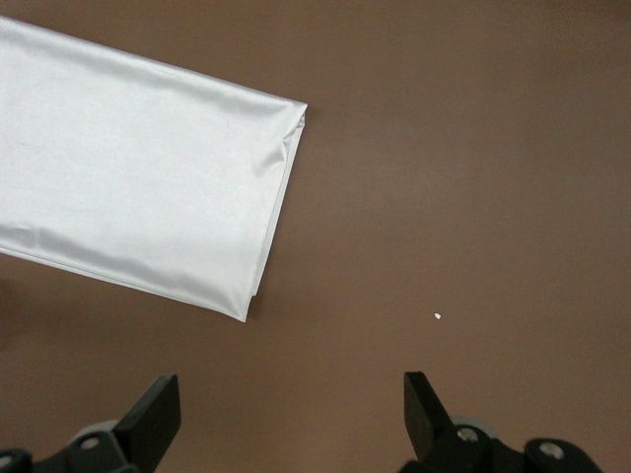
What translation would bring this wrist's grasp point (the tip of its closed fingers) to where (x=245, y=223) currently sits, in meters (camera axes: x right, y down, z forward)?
(-0.102, -0.083, 0.435)

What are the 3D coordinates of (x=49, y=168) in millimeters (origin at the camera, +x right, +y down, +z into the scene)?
(-418, -110, 590)

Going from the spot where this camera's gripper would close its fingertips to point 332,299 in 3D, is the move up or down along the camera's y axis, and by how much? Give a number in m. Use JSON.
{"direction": "down", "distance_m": 0.038}

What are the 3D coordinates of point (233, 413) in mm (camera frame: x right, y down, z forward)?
(-139, 289, 625)

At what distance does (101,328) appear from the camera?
0.613 m

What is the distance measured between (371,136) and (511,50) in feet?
0.834

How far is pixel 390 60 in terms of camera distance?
0.587 meters

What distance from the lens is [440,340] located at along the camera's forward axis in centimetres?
62.0

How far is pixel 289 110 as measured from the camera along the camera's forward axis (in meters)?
0.575

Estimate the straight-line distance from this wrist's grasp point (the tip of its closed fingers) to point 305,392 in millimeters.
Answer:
500

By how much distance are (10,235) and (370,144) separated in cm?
58.0

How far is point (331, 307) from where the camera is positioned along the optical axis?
2.017 feet

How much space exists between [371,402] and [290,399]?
133 millimetres

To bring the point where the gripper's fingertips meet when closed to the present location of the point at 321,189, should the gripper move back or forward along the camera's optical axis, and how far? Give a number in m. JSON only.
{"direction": "forward", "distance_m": 0.437}

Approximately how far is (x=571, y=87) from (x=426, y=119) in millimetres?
233

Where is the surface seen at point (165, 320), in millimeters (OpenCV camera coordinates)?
(-246, 133, 613)

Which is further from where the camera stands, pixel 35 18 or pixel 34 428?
pixel 34 428

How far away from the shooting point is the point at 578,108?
0.594 metres

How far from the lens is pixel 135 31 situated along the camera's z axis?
57.9cm

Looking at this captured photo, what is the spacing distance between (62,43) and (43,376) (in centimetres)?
52.9

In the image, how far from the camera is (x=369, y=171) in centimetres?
60.0

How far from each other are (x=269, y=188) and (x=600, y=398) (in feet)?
2.122

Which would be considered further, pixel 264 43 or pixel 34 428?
pixel 34 428

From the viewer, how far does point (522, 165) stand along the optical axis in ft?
1.971
